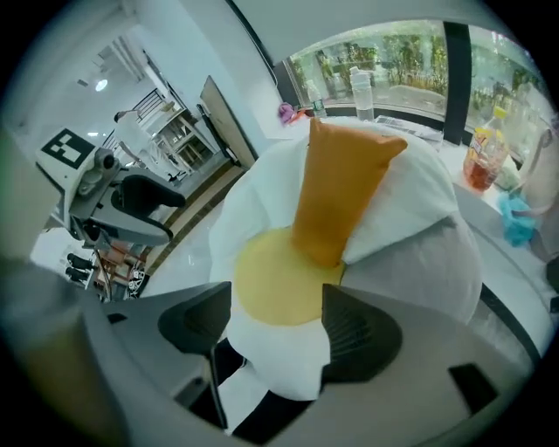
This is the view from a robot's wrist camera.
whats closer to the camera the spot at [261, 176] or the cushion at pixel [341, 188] the cushion at pixel [341, 188]
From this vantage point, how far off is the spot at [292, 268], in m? 0.425 m
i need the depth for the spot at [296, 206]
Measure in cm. 48.3 cm
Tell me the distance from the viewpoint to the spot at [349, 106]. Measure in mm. 493 mm
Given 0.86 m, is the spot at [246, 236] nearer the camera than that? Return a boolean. true
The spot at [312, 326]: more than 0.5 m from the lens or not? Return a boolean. false
